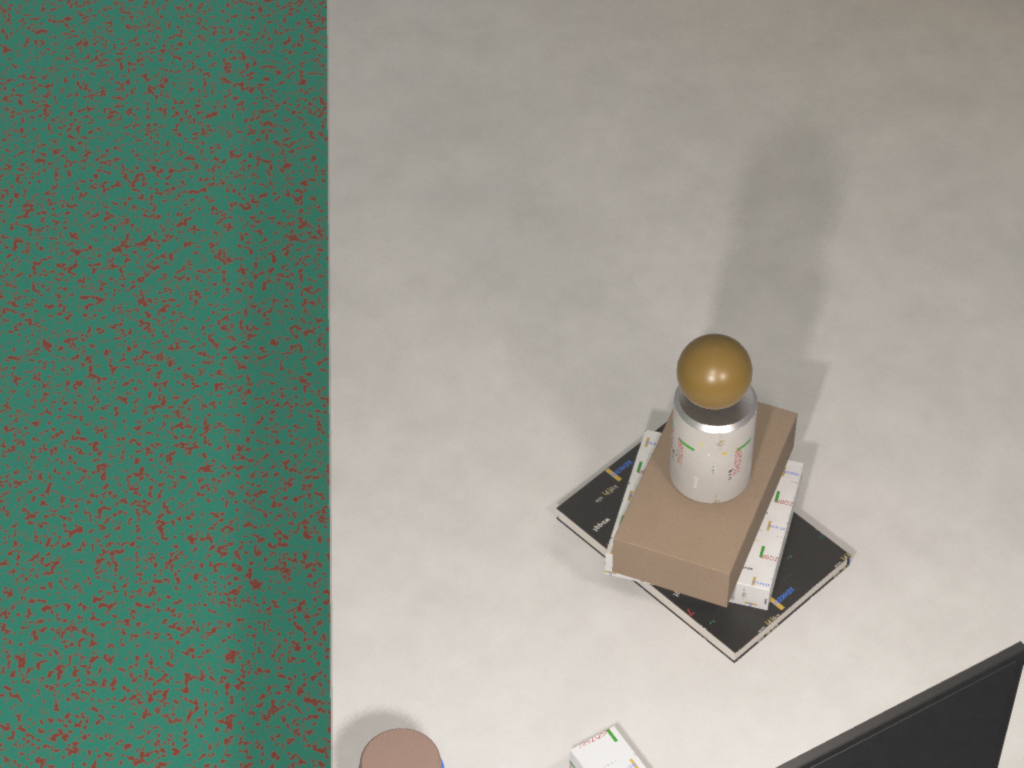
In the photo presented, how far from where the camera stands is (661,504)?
238.9 centimetres

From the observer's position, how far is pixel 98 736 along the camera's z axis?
123.69 inches

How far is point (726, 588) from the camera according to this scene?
2.356 metres

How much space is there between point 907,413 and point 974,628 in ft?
0.850

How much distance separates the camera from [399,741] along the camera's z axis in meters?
2.192

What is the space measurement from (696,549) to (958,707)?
56.0 cm

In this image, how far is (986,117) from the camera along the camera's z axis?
2.853 meters

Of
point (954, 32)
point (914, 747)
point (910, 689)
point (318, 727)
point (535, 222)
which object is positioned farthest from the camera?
point (318, 727)

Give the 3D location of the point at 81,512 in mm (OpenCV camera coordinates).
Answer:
(-549, 164, 3358)

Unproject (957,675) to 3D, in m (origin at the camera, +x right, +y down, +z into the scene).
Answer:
(0.305, 0.199, 1.799)

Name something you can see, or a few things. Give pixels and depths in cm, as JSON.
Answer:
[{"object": "can", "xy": [712, 448], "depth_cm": 232.3}]

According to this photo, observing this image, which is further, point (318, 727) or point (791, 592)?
point (318, 727)

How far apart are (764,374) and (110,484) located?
1.094 metres

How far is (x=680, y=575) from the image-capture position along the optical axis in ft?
7.769

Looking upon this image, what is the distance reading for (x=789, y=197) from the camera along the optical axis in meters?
2.778

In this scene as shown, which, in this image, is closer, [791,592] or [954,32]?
[791,592]

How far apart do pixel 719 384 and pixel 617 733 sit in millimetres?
321

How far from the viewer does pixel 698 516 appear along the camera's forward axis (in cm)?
238.0
